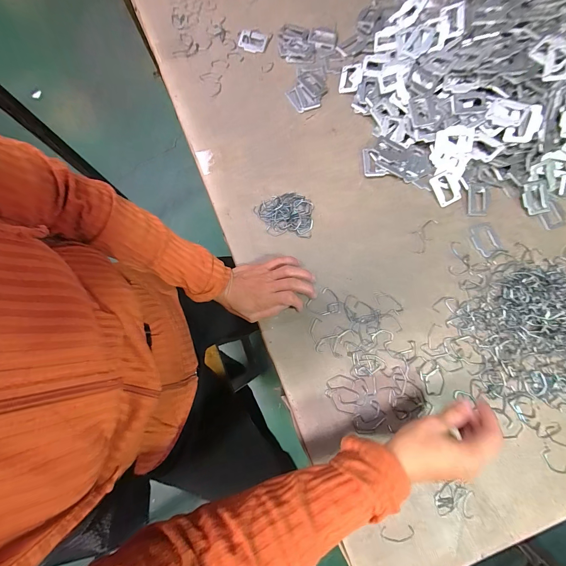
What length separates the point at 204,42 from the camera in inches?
20.50

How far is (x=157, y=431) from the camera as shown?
0.346m

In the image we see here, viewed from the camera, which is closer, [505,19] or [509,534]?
[509,534]

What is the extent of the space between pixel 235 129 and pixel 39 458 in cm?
50.0

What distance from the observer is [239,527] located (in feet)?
0.817

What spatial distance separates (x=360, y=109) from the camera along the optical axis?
1.590ft

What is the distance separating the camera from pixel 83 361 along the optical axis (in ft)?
0.614

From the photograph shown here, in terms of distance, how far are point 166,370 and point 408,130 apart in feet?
1.687

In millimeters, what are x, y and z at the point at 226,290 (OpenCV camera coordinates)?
(-79, 11, 395)

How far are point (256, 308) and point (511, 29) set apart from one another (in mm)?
601

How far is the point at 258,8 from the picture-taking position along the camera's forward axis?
567 mm

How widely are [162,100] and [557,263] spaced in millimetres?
1895

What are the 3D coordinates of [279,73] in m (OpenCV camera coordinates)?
(-0.006, -0.378, 0.507)

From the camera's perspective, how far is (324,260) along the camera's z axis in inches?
16.99

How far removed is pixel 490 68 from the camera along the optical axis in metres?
0.433

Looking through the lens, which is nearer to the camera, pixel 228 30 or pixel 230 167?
pixel 230 167

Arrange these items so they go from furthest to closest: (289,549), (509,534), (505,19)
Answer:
(505,19) → (509,534) → (289,549)

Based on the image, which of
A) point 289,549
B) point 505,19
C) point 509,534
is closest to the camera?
point 289,549

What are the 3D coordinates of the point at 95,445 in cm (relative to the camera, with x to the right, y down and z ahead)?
(-12.8, 11.0, 19.0)

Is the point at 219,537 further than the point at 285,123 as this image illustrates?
No

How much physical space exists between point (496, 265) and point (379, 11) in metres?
0.521

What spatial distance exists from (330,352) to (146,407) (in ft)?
0.796

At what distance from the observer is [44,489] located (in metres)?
0.157
